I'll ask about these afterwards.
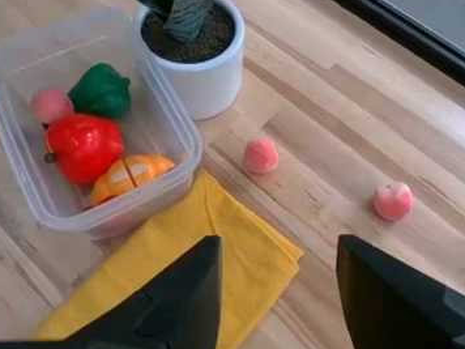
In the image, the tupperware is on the left.
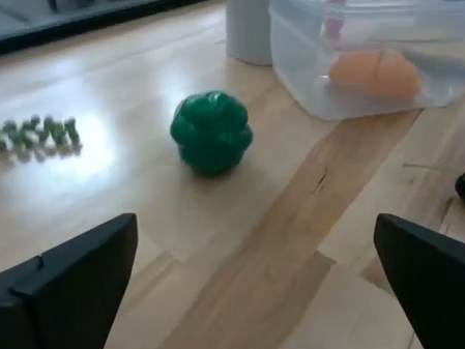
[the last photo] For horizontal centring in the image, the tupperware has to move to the left.
